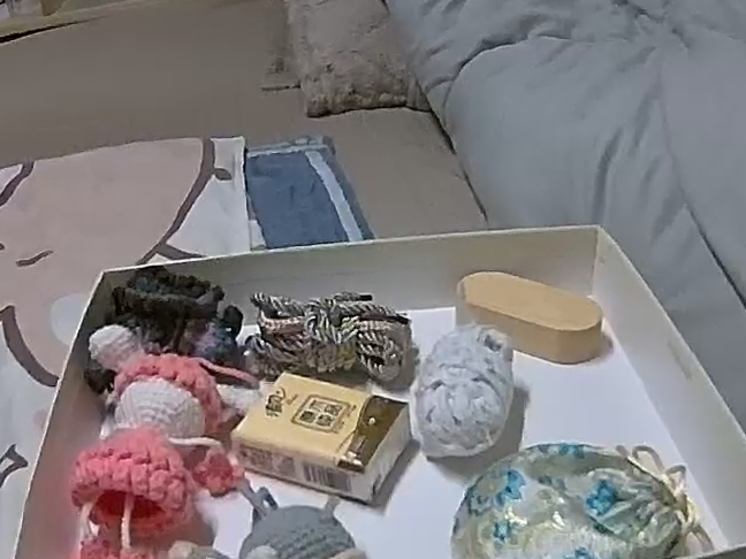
### What's the distance between the shallow white cardboard box at (646, 387) and the pale blue-grey yarn ball at (466, 372) in cm? Format: JSON
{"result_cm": 12.0}

### Is the pale blue-grey yarn ball at (466, 372) small enough across to fit a 9.5 centimeters opening? Format: JSON
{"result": true}

### How far does the pale blue-grey yarn ball at (466, 372) lie from the point of view of this shot in cm? Format: JSON
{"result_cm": 41.9}

